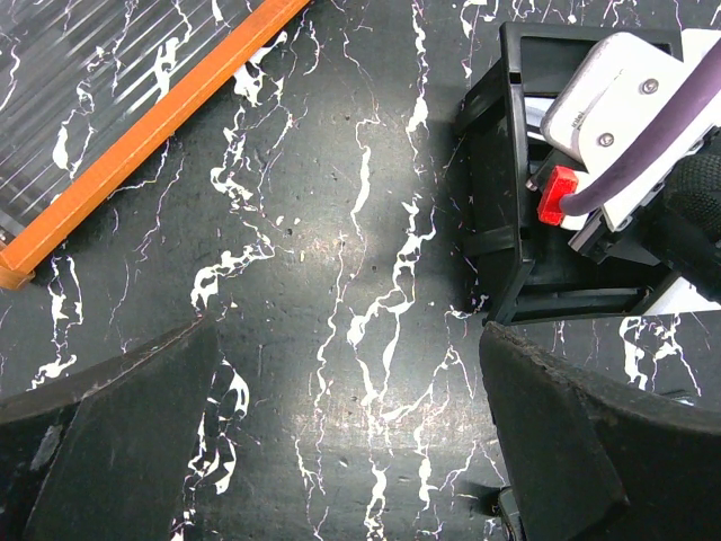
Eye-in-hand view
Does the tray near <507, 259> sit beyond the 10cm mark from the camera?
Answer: yep
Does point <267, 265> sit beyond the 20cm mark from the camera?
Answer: yep
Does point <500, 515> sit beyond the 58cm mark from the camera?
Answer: nope
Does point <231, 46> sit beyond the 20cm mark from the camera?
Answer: yep
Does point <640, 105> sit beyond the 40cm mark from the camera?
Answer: nope
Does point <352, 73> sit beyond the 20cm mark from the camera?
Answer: yep
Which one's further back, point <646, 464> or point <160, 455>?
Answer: point <160, 455>
